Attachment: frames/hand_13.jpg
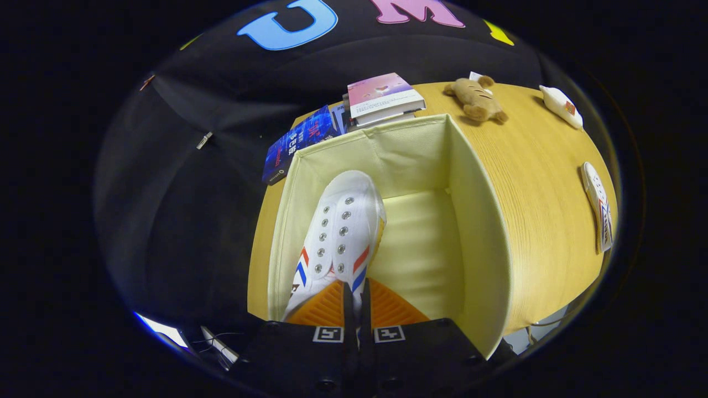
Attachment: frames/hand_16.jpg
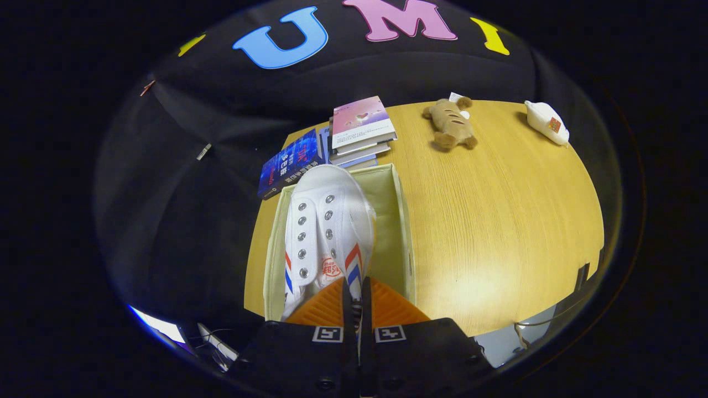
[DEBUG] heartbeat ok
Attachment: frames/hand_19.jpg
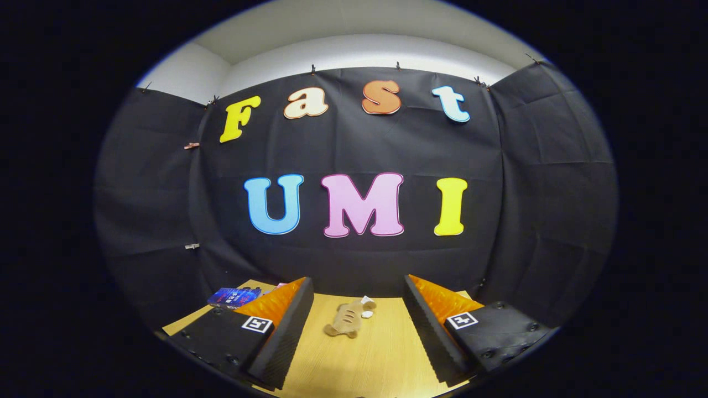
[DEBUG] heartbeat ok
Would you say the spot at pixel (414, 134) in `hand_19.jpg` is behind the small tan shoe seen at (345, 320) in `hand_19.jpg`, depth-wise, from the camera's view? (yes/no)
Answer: yes
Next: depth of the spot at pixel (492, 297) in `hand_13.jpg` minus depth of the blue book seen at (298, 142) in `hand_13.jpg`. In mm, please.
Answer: around -335 mm
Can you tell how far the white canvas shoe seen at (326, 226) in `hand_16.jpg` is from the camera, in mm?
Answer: around 144 mm
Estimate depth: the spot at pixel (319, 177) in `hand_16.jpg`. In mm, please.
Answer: around 171 mm
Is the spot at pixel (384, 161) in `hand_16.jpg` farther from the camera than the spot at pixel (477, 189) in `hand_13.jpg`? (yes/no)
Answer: yes
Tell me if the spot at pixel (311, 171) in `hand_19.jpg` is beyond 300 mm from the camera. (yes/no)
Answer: yes
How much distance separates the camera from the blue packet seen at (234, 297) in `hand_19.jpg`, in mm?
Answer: around 557 mm
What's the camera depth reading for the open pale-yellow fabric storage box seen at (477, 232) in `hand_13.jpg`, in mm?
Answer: around 152 mm
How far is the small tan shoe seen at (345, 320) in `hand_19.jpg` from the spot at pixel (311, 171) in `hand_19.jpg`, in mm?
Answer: around 699 mm
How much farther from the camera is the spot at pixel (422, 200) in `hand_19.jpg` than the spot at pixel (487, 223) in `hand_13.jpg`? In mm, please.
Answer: 651 mm
